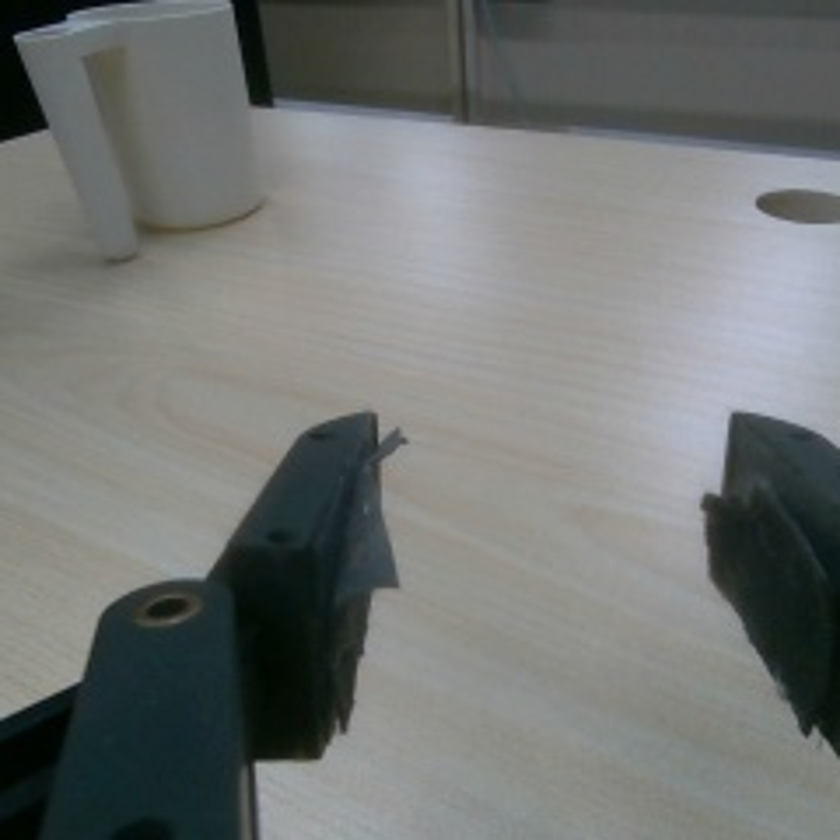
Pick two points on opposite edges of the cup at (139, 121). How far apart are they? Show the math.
Real size ~ 9.3 cm
Endpoints: (60, 150), (245, 84)
Size in the image = sqrt((245 - 60)**2 + (150 - 84)**2) = 196 px
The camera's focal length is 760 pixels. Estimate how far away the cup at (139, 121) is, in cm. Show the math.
Depth = focal length * real size / size in the image = 760 * 9.3 / 196 = 36.1 cm
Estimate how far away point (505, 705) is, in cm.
16.1
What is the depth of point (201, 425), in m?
0.249
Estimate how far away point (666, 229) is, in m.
0.369
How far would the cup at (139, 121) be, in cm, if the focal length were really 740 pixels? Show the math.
Depth = focal length * real size / size in the image = 740 * 9.3 / 196 = 35.1 cm
